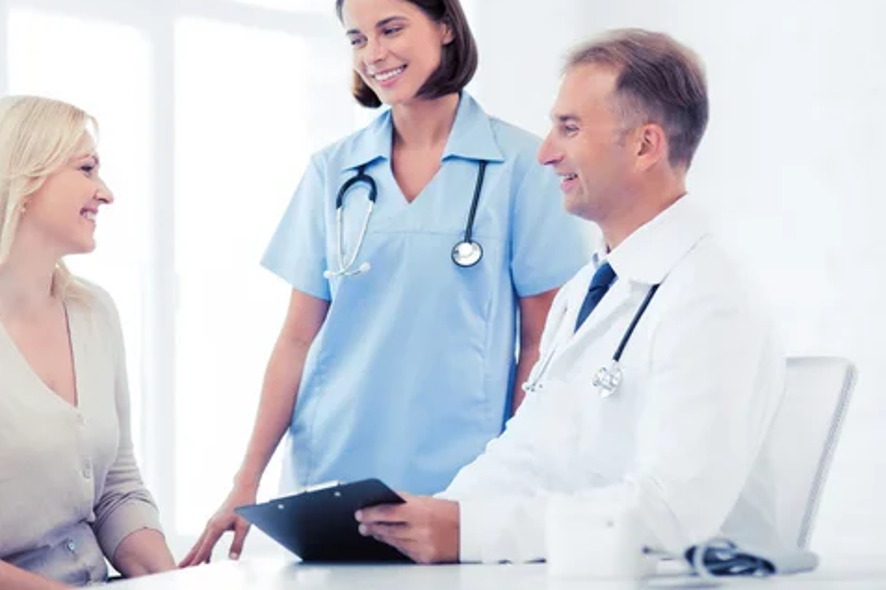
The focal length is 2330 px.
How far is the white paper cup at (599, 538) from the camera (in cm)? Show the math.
Edge pixels: (544, 538), (646, 538)
True size ≈ 10.4 cm
Size in the image = 646 − 544 = 102 px
Depth = focal length × true size ÷ size in the image = 2330 × 10.4 ÷ 102 = 237.6 cm
